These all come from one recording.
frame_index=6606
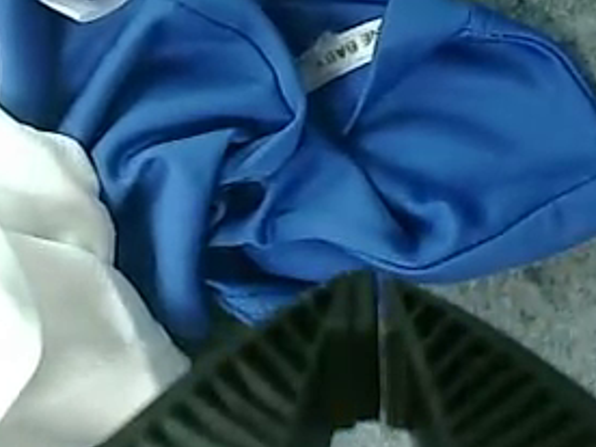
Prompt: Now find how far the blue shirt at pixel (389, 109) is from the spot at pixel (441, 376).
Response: In the real scene, the spot at pixel (441, 376) and the blue shirt at pixel (389, 109) are separated by 13.6 centimeters, point to point.

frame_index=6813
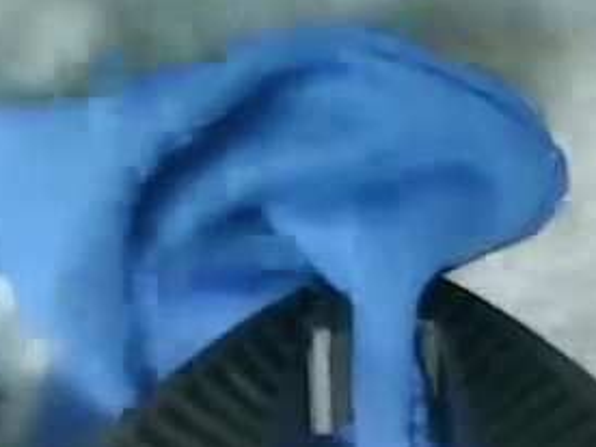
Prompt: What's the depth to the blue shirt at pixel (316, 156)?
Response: Looking through the camera, the blue shirt at pixel (316, 156) is about 11.5 centimeters away.

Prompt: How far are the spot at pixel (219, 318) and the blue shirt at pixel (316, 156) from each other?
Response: A straight line from the spot at pixel (219, 318) to the blue shirt at pixel (316, 156) would be 2.5 centimeters long.

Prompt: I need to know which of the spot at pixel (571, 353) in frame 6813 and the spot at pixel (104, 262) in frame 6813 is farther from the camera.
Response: Between the spot at pixel (571, 353) in frame 6813 and the spot at pixel (104, 262) in frame 6813, the greater distance from the camera belongs to the spot at pixel (571, 353) in frame 6813.

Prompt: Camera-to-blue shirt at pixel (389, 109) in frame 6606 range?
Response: The camera is separated from the blue shirt at pixel (389, 109) in frame 6606 by 24.0 centimeters.

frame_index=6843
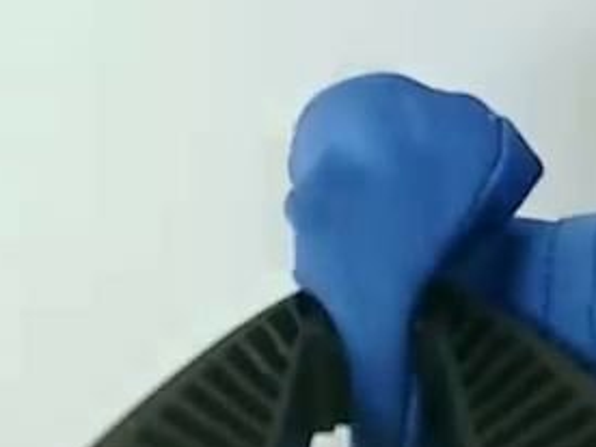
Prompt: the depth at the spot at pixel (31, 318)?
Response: Relative to the camera, the spot at pixel (31, 318) sits at a depth of 54.7 centimeters.

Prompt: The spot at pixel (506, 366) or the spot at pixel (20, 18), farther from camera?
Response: Comparing the spot at pixel (506, 366) with the spot at pixel (20, 18), the object at greater depth is the spot at pixel (20, 18).

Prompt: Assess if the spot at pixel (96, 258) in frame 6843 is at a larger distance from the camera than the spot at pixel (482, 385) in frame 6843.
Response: yes

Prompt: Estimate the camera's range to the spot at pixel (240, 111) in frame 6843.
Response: The camera's distance to the spot at pixel (240, 111) in frame 6843 comes out to 49.4 centimeters.

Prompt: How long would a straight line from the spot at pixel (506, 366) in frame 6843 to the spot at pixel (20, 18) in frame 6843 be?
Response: In the real scene, the spot at pixel (506, 366) in frame 6843 and the spot at pixel (20, 18) in frame 6843 are separated by 40.2 centimeters, point to point.

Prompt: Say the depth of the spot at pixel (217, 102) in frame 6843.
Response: From the lens, the spot at pixel (217, 102) in frame 6843 is about 49.2 centimeters away.

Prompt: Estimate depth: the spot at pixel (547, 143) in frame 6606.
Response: The distance from the camera to the spot at pixel (547, 143) in frame 6606 is 23.3 centimeters.

